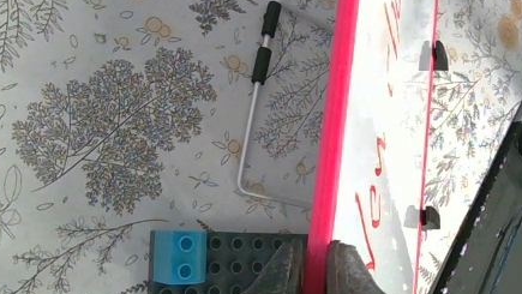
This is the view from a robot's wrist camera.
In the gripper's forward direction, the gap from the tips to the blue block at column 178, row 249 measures 0.089 metres.
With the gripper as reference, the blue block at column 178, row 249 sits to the left.
